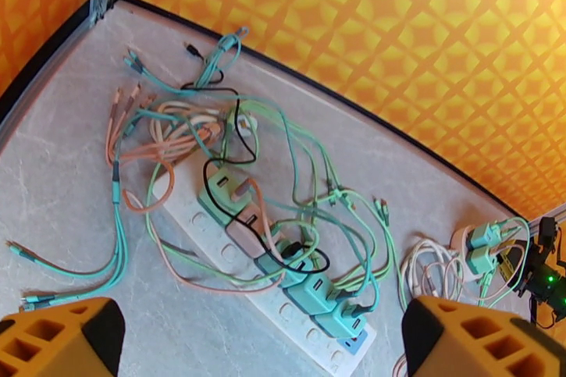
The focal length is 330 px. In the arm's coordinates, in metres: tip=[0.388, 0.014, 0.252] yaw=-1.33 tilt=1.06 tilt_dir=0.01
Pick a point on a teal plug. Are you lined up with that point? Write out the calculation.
Teal plug: at (346, 321)
Where the gripper would land, going straight down: (164, 317)
Gap right in the image ≈ 0.157 m
Gap up in the image ≈ -0.003 m
Image right, in the arm's axes = (cos(yaw), sin(yaw)) = (cos(-1.33), sin(-1.33)) = (0.238, -0.971)
Image up, in the arm's axes = (-sin(yaw), cos(yaw)) = (0.971, 0.238)
Move = gap right * image right + gap up * image up = 0.157 * (0.238, -0.971) + (-0.003) * (0.971, 0.238) = (0.034, -0.153) m
New position = tip + move = (0.388, 0.014) + (0.034, -0.153) = (0.422, -0.139) m
Length of the move = sqrt(0.034^2 + (-0.153)^2) = 0.157 m
Lined up (within 0.02 m)? 0.157 >= 0.02, so no
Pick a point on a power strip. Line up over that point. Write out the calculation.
Power strip: at (337, 359)
Where the gripper would land, going straight down: (164, 317)
Gap right in the image ≈ 0.178 m
Gap up in the image ≈ -0.047 m
Image right, in the arm's axes = (cos(yaw), sin(yaw)) = (cos(-1.33), sin(-1.33)) = (0.238, -0.971)
Image up, in the arm's axes = (-sin(yaw), cos(yaw)) = (0.971, 0.238)
Move = gap right * image right + gap up * image up = 0.178 * (0.238, -0.971) + (-0.047) * (0.971, 0.238) = (-0.003, -0.184) m
New position = tip + move = (0.388, 0.014) + (-0.003, -0.184) = (0.385, -0.170) m
Length of the move = sqrt((-0.003)^2 + (-0.184)^2) = 0.184 m
Lined up before moving (within 0.02 m)? 0.184 >= 0.02, so no
